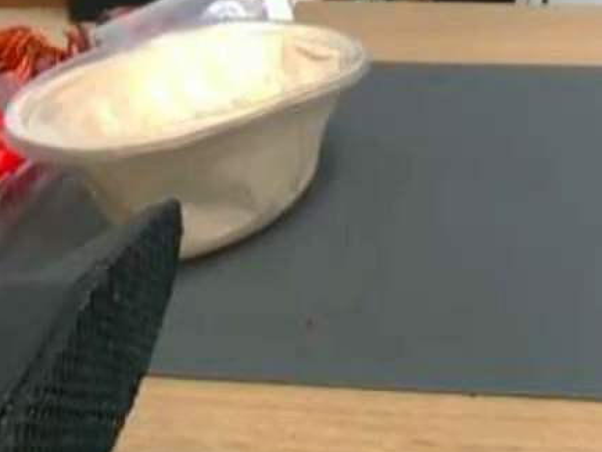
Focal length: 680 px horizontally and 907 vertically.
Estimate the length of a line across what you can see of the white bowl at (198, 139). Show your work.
Actual span ≈ 13.3 cm
Edges: (170, 32), (227, 245)
Span in pixels = √((227 - 170)² + (245 - 32)²) = 220 px
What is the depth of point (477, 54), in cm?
65.5
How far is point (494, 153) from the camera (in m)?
0.466
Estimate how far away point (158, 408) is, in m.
0.270
